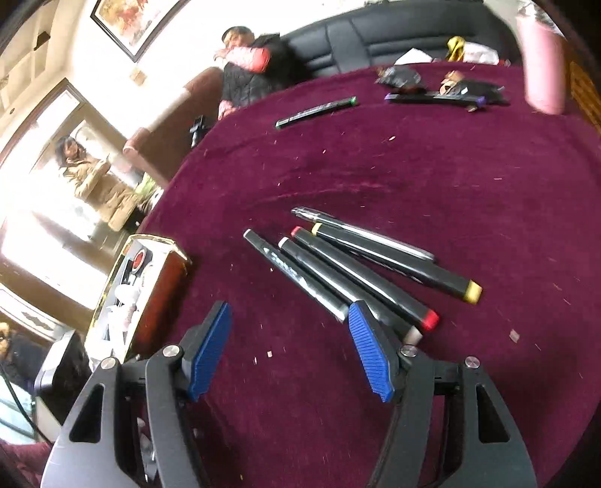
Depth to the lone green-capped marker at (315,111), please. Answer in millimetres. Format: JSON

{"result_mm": 315}

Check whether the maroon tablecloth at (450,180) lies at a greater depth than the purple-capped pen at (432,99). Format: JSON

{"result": false}

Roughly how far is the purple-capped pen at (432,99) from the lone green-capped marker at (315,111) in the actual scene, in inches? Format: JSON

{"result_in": 7.0}

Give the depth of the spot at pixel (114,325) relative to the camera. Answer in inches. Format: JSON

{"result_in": 11.5}

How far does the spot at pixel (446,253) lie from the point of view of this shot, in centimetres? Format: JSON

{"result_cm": 13.8}

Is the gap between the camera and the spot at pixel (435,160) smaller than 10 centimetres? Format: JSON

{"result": false}

